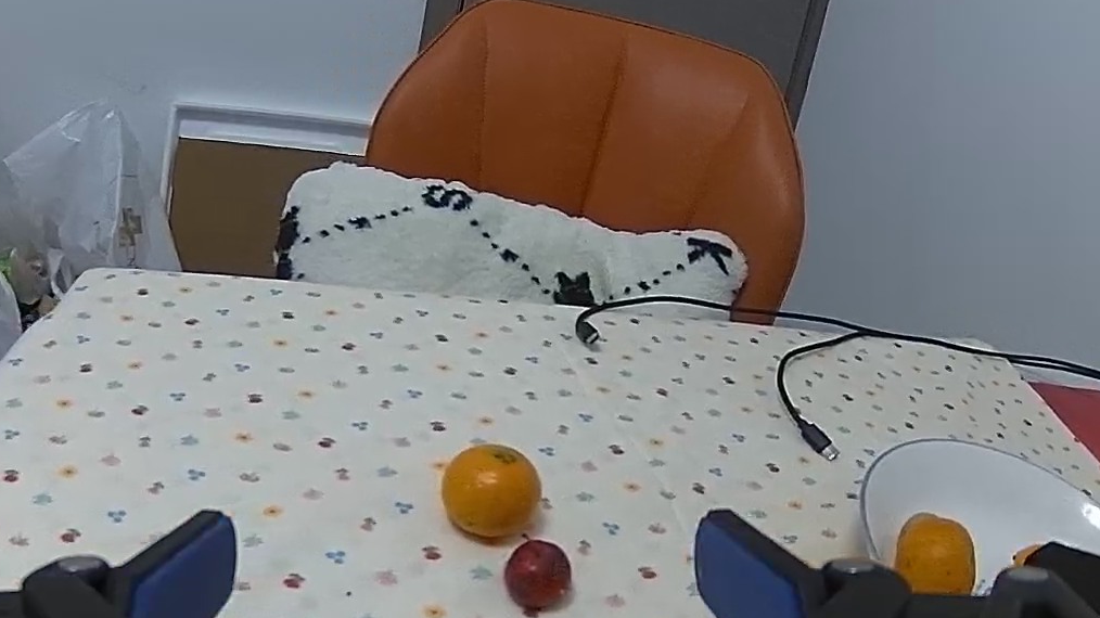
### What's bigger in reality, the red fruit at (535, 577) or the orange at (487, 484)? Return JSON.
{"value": "orange"}

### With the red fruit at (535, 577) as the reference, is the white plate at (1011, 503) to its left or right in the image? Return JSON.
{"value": "right"}

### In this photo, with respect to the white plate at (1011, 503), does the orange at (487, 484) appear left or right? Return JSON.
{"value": "left"}

